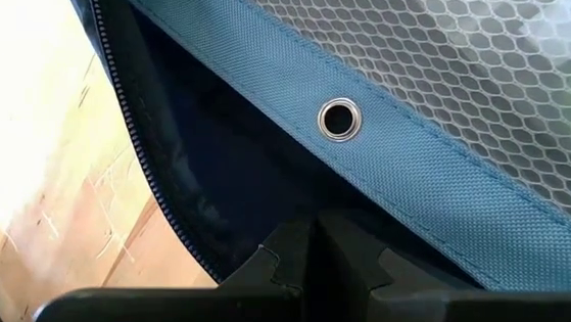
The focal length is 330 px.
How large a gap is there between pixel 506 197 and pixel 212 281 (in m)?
0.116

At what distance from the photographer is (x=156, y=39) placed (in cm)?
12.3

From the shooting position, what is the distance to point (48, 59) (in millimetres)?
184

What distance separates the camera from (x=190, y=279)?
151 millimetres

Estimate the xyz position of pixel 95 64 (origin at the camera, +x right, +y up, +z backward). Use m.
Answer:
(-0.099, 0.050, -0.170)

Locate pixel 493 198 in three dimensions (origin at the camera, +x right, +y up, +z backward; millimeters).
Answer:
(55, -10, -88)

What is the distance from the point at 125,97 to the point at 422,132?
99mm

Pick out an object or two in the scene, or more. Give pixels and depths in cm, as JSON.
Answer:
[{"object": "metal eyelet", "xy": [337, 119], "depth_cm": 10.2}]

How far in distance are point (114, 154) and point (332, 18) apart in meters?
0.125

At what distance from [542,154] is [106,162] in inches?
7.14

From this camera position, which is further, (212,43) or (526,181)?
(212,43)

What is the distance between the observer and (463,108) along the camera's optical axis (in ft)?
0.322

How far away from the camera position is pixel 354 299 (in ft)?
0.214

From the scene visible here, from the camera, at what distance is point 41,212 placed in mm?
193

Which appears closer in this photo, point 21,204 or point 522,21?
point 522,21

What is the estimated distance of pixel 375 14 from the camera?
106 millimetres

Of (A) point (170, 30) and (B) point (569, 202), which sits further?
(A) point (170, 30)

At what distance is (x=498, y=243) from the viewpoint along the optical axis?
3.39 inches
